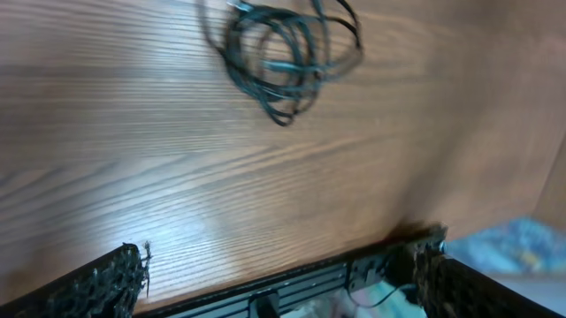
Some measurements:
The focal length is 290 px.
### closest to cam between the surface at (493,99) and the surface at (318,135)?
That would be the surface at (318,135).

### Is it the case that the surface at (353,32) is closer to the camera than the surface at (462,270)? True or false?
false

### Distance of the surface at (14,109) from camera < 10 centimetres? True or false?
false

